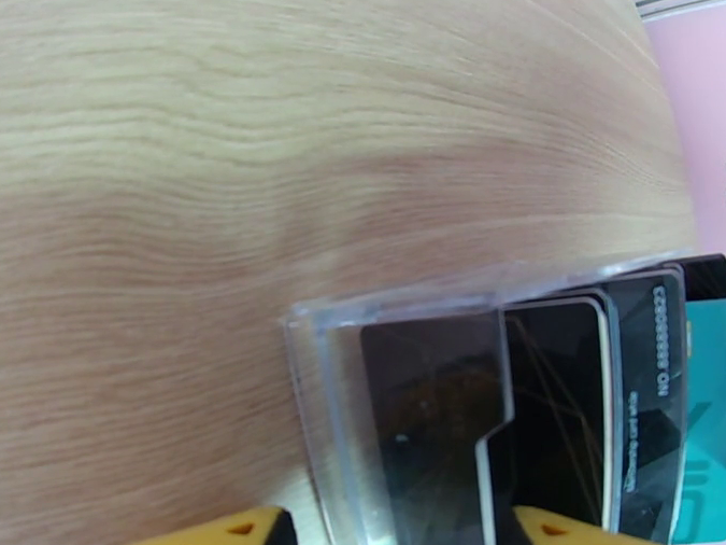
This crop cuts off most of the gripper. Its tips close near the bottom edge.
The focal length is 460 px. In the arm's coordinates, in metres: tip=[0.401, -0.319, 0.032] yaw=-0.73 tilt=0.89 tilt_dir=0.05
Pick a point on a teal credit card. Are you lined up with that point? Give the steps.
Teal credit card: at (722, 326)
Going straight down, the gripper lands at: (339, 501)
Gap right in the picture: about 0.079 m
Gap up in the picture: about 0.044 m
Picture right, in the arm's axes = (cos(yaw), sin(yaw)) = (cos(-0.73), sin(-0.73)) = (0.745, -0.667)
Picture up, in the arm's axes = (-sin(yaw), cos(yaw)) = (0.667, 0.745)
Move = gap right * picture right + gap up * picture up = 0.079 * (0.745, -0.667) + 0.044 * (0.667, 0.745) = (0.088, -0.020) m
Target = tip + move = (0.401, -0.319) + (0.088, -0.020) = (0.489, -0.339) m
Distance to move = sqrt(0.088^2 + (-0.020)^2) = 0.090 m
Lined up (within 0.02 m)? 0.090 >= 0.02, so no
